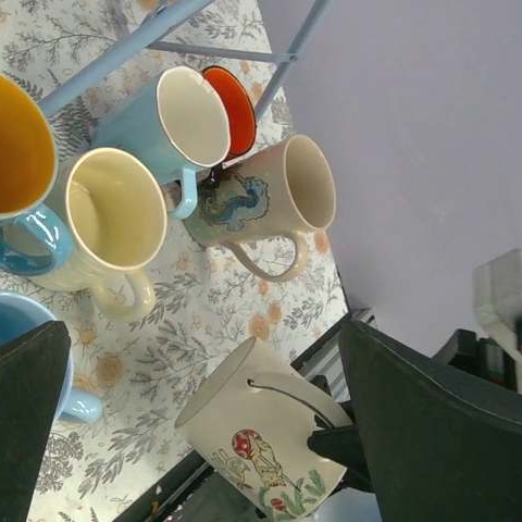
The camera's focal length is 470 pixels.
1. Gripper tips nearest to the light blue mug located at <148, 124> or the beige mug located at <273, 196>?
the light blue mug
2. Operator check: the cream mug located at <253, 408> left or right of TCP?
right
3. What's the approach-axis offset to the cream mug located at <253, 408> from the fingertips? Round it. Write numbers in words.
six centimetres
